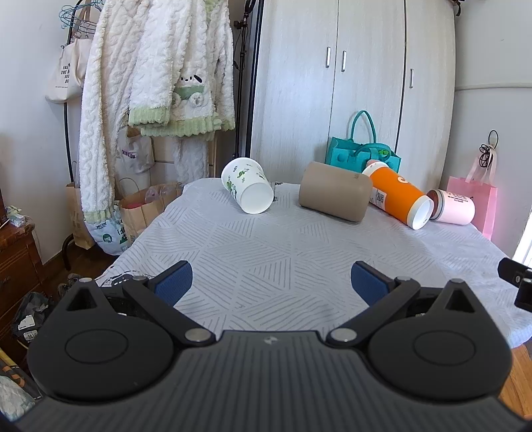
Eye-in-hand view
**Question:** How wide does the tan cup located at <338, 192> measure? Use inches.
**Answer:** 2.9 inches

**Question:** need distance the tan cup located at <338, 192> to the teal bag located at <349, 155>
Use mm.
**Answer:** 594 millimeters

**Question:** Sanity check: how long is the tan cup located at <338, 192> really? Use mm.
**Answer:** 107 millimeters

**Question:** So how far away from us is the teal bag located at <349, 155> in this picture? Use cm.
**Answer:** 89.4 centimeters

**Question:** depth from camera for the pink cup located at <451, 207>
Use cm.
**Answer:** 38.9 centimeters

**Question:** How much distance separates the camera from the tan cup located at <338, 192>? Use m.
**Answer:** 0.362 meters

